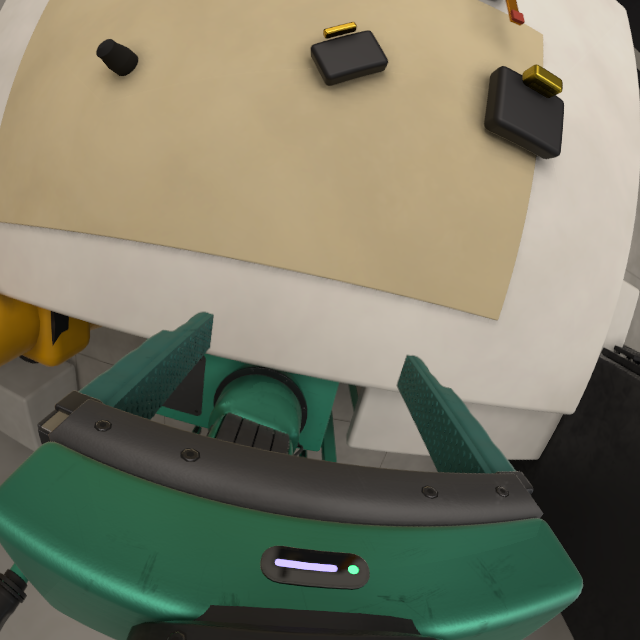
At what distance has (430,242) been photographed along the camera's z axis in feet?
1.50

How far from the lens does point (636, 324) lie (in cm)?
141.4

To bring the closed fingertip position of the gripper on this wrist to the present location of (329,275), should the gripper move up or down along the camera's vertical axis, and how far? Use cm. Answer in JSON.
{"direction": "up", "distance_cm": 8.7}

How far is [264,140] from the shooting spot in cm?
41.3

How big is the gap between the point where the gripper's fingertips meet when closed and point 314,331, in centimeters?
29.6

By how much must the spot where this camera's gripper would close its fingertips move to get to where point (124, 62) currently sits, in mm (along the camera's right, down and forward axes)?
(-311, -440, 124)

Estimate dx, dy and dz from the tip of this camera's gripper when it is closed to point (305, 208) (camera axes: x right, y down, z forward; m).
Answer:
(-0.013, -0.182, 0.236)

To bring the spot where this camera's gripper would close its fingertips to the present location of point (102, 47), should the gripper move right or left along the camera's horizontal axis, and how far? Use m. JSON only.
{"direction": "left", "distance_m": 0.324}

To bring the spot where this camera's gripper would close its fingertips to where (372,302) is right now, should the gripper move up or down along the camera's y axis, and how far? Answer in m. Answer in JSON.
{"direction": "up", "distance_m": 0.048}

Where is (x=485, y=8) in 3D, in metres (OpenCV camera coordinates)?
(0.304, -0.572, 0.329)

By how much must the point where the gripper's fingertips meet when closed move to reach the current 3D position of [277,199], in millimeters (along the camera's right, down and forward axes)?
(-54, -195, 232)

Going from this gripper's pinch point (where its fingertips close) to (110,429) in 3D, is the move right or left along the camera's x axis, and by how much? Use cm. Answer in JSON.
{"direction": "left", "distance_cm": 4.3}

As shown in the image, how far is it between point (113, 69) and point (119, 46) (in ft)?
0.15

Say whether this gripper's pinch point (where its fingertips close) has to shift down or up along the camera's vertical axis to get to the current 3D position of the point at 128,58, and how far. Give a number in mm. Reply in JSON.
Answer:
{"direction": "up", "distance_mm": 448}

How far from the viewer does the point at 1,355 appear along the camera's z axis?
0.48 metres

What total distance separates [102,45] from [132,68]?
3.24 inches

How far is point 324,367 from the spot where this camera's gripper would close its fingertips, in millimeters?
318

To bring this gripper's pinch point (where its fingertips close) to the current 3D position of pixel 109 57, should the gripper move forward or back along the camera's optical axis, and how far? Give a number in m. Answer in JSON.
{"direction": "forward", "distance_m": 0.094}

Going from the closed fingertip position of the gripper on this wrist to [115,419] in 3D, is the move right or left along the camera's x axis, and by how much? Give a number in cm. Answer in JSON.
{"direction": "left", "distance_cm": 4.4}

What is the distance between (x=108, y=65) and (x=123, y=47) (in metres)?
0.04
